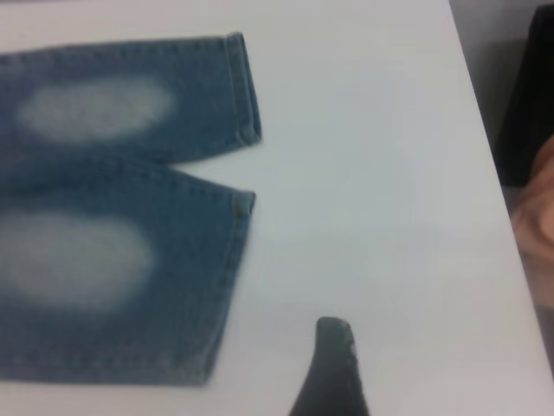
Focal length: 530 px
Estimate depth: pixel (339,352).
4.4 in.
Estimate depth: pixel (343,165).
21.4 in.
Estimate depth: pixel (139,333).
17.6 in.
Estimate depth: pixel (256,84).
24.3 in.
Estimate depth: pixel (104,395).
16.7 in.
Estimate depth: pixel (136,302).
18.2 in.
